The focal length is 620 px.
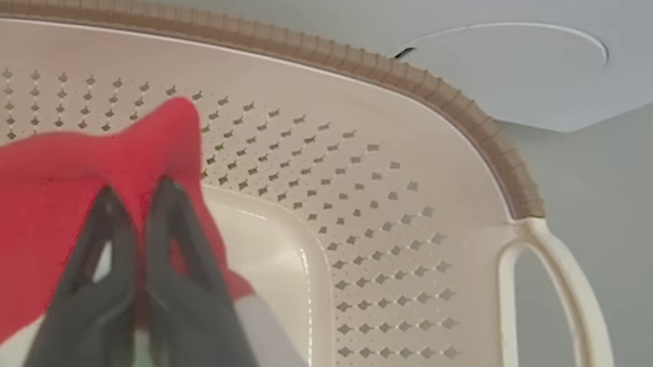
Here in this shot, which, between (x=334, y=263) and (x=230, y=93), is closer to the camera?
(x=230, y=93)

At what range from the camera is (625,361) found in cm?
49.0

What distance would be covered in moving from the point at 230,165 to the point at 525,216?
147 millimetres

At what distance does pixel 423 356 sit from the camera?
333 millimetres

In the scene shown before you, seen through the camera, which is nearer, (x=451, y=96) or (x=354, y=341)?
(x=451, y=96)

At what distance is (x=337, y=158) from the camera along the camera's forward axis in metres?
0.334

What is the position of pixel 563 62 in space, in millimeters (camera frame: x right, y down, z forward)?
(121, -65, 367)

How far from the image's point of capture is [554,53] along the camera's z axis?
356 mm

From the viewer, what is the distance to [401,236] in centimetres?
34.5

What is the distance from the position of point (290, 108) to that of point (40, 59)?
11.9 cm

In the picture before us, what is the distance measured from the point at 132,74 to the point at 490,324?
0.644 ft

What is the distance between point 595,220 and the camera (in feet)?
1.686

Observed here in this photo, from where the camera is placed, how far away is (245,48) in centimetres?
26.8

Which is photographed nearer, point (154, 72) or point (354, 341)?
point (154, 72)

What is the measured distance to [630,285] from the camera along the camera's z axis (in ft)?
1.672

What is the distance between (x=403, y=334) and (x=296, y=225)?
0.293ft

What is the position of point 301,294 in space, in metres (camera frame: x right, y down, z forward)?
(-0.017, 0.069, 0.395)
